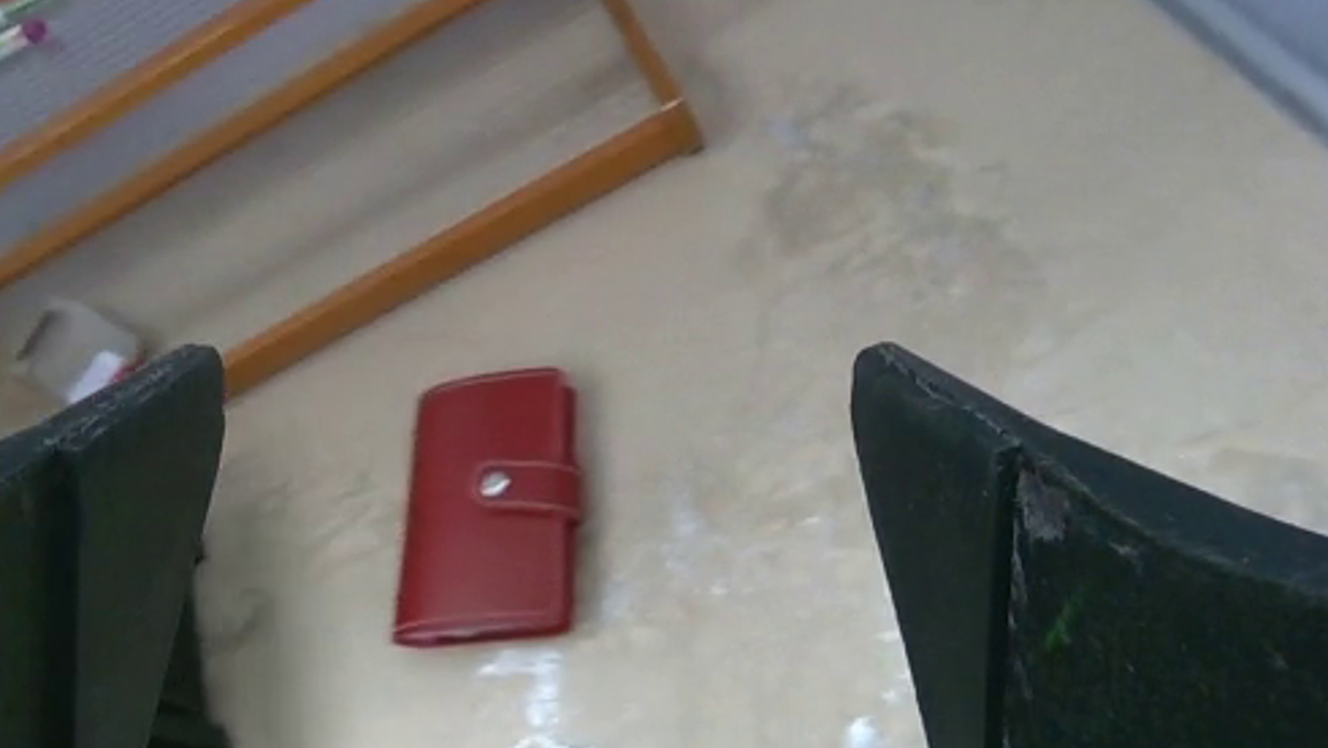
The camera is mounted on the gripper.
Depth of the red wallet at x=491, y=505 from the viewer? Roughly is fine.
Approximately 0.41 m.

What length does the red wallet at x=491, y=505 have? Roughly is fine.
Approximately 0.10 m.

